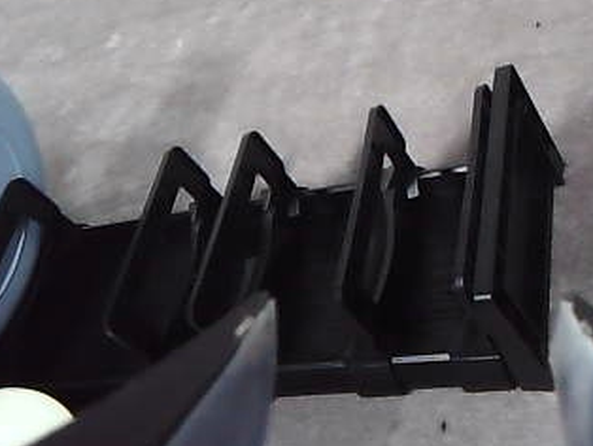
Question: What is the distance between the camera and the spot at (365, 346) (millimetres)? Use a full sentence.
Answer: In this image, the depth of the spot at (365, 346) is roughly 376 mm.

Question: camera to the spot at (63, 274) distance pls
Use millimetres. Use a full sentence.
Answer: Measured from the camera, the spot at (63, 274) is 538 mm away.

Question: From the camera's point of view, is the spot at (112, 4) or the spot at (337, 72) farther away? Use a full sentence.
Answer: Between the spot at (337, 72) and the spot at (112, 4), the one lying at greater depth is the spot at (112, 4).

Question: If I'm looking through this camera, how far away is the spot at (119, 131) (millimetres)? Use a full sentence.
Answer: In camera coordinates, the spot at (119, 131) has a depth of 632 mm.

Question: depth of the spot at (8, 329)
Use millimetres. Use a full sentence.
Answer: The camera depth at the spot at (8, 329) is 513 mm.

